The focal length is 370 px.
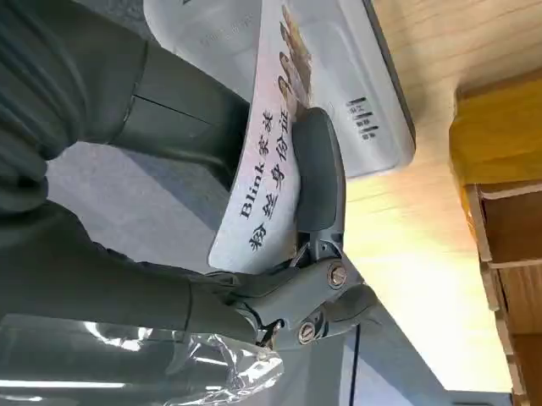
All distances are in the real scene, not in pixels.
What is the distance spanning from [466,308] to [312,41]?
286 mm

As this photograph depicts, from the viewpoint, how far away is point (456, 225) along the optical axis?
243 millimetres

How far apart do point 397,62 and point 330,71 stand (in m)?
0.036

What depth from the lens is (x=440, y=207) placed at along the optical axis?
0.768 ft

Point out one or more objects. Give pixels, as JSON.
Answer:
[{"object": "white printed card", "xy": [269, 143]}, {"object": "white sensor", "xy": [339, 68]}]

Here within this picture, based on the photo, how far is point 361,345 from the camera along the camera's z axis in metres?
2.532

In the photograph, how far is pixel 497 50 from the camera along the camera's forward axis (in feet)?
0.507

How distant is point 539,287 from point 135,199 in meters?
1.741

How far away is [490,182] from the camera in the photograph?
0.128 metres

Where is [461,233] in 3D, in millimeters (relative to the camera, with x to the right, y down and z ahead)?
(134, 22, 248)

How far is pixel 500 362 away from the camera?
40.0cm

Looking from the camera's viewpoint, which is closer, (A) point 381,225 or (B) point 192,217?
(A) point 381,225

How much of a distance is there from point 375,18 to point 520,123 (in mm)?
76

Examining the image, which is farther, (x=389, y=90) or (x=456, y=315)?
(x=456, y=315)

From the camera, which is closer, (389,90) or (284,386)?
(389,90)

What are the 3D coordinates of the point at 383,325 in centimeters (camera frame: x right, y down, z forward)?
(69.0, 75.1, 218.8)

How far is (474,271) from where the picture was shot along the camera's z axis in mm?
276

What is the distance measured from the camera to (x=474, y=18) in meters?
0.148
